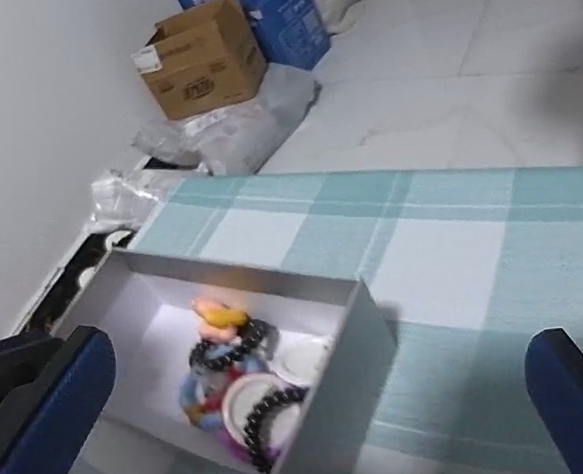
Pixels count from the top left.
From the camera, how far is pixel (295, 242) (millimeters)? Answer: 344
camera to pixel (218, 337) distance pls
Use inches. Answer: 11.1
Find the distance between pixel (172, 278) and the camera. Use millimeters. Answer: 307
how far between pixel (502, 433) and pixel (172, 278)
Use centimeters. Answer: 20.9
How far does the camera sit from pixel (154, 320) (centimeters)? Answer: 34.4
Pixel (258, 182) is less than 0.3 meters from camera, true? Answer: No.
